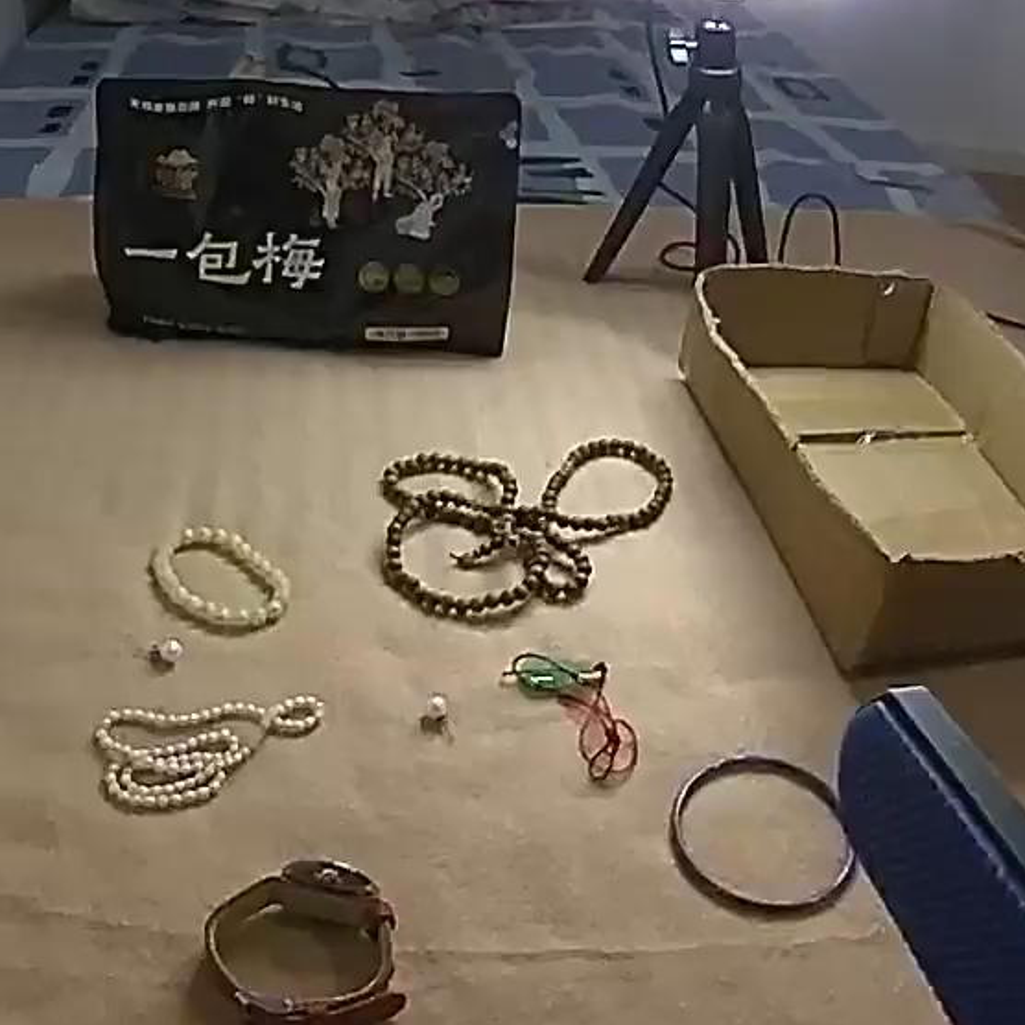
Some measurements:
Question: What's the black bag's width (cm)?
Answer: 14.5 centimetres wide.

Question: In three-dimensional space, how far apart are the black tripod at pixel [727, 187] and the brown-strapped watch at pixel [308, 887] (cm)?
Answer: My estimate is 46.9 centimetres.

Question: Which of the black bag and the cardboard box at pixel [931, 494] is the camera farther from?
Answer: The farther one is the black bag.

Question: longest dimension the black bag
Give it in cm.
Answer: It's about 23.5 centimetres long.

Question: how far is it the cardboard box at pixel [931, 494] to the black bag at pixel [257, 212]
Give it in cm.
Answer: Looks like 39.7 centimetres.

